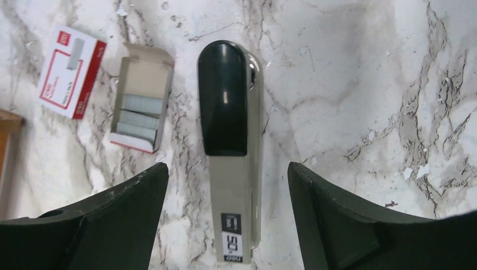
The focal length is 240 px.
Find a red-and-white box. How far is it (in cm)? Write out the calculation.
Position in the image: (75, 53)
Endpoints: (56, 112), (82, 32)
Span in pixels = sqrt((82 - 56)**2 + (112 - 32)**2) = 84 px
Real span ~ 6.8 cm
Depth = focal length * real span / span in pixels = 240 * 6.8 / 84 = 19.4 cm
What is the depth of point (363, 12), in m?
0.17
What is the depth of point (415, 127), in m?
0.17
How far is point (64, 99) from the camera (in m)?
0.20
